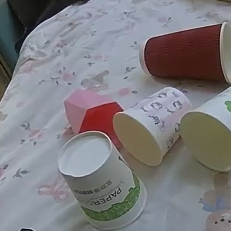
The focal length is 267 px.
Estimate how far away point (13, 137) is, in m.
0.386
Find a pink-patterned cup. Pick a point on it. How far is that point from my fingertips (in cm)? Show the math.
Where the fingertips would meet: pixel (152, 228), depth ≈ 12.9 cm
Pink-patterned cup: pixel (155, 128), depth ≈ 25.9 cm
Forward = object depth − fingertip depth = 25.9 − 12.9 = 13.0 cm
Right of the fingertips ≈ 0.4 cm
Down from the fingertips ≈ -6.2 cm
Total distance = √(forward² + right² + down²) = √(13.0² + 0.4² + (-6.2)²) = 14.4 cm
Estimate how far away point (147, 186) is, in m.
0.284
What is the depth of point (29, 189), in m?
0.314
